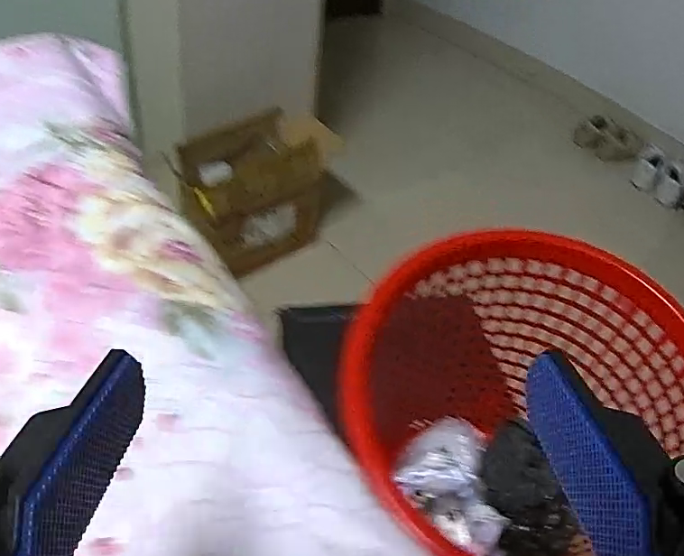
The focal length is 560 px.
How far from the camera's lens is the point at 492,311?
338 millimetres

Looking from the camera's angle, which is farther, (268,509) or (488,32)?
(488,32)

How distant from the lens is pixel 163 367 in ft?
0.672

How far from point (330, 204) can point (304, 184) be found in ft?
0.801

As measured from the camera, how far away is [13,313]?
210mm

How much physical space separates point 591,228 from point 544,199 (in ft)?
0.502

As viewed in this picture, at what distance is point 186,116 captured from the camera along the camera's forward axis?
100.8 centimetres

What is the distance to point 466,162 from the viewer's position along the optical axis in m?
1.519

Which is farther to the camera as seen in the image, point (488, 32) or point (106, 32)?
point (488, 32)

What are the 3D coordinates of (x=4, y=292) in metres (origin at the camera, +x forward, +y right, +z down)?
(0.216, -0.150, 0.010)

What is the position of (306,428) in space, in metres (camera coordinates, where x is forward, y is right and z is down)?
(0.203, -0.013, 0.056)

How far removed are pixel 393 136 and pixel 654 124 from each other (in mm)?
930

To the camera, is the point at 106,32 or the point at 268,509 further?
the point at 106,32

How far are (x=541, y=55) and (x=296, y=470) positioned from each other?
2.039m

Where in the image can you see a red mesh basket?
(540, 246)

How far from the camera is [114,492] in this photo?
0.554 feet

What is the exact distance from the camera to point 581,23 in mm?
1663

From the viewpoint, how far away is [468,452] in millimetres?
337
